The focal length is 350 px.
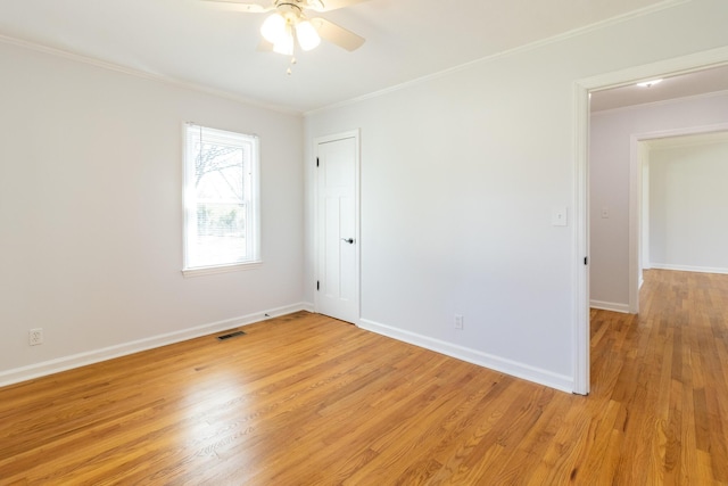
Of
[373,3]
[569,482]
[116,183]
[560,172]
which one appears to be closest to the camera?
[569,482]

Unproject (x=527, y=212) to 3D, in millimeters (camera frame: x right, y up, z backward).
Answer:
(1241, 234, -2643)

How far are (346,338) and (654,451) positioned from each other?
242 centimetres

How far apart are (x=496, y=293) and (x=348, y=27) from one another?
226 centimetres

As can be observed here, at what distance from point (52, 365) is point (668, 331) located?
5676 millimetres

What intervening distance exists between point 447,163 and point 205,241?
2.56 metres

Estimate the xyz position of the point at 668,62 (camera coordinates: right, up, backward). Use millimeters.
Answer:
(1816, 1080, -2074)

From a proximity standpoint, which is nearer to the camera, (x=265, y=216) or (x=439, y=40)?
(x=439, y=40)

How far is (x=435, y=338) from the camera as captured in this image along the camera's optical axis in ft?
10.6

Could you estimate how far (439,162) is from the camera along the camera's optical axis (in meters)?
3.12

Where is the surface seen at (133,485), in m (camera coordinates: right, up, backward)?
(-1.06, -1.11, -1.59)

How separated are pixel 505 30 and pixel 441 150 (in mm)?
1006

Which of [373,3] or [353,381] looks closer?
[373,3]

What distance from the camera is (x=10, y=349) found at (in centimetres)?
258

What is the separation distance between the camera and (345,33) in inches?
78.2

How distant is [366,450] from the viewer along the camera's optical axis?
1.86m

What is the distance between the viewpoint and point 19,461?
1752mm

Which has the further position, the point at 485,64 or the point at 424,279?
the point at 424,279

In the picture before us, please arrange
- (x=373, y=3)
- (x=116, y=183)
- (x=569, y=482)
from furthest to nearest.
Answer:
(x=116, y=183)
(x=373, y=3)
(x=569, y=482)

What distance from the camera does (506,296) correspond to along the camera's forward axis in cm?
278

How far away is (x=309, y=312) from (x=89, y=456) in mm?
2750

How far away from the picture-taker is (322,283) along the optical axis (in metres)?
4.35

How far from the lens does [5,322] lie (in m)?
2.55
